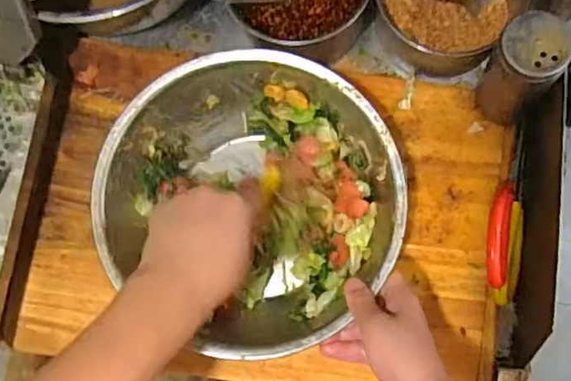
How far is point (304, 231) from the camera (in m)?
0.523
